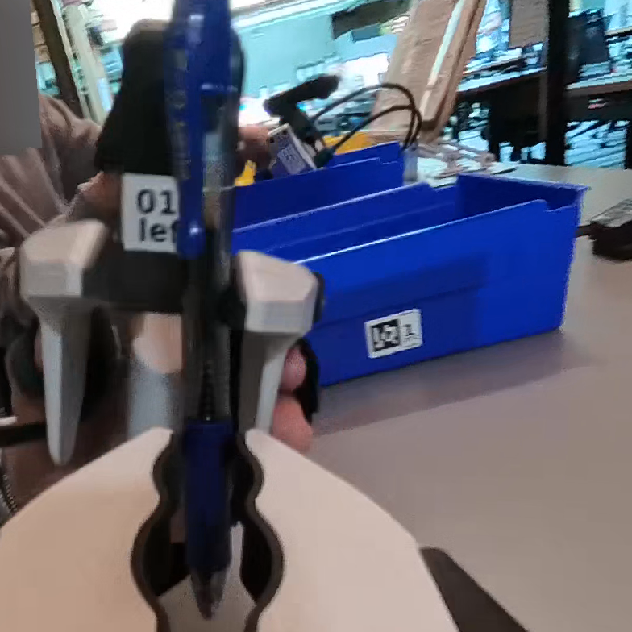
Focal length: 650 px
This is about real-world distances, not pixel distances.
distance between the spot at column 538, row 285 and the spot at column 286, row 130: 59.3 cm
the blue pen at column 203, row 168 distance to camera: 11.0 cm
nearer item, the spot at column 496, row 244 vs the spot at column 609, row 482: The spot at column 609, row 482
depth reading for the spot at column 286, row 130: 103.2 cm
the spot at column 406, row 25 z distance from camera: 147.1 cm
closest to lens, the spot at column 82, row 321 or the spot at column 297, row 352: The spot at column 82, row 321
